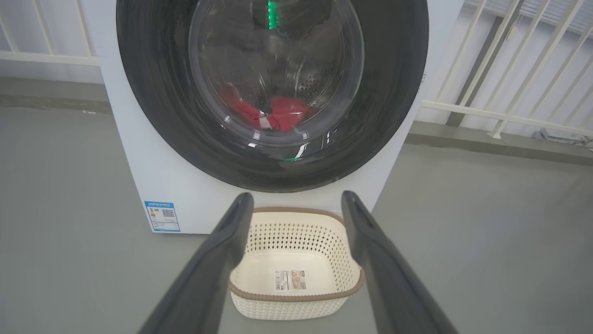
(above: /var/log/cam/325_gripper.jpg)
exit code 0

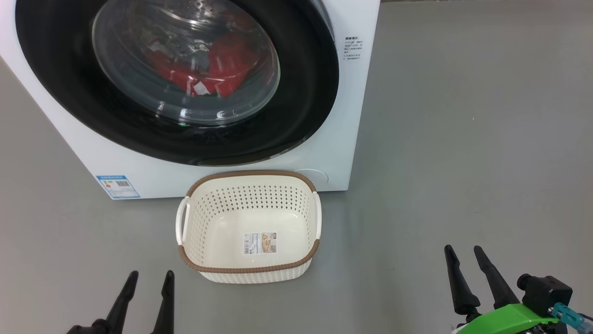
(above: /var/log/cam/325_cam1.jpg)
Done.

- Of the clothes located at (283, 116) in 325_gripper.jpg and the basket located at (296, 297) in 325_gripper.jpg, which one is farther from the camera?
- My answer is the clothes.
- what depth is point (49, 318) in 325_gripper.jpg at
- 42.3 cm, roughly.
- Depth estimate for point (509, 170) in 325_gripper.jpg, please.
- 128.0 cm, roughly.
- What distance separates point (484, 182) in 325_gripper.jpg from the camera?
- The camera is 113.3 cm from point (484, 182) in 325_gripper.jpg.
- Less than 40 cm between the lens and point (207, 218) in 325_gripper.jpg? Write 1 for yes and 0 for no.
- 0
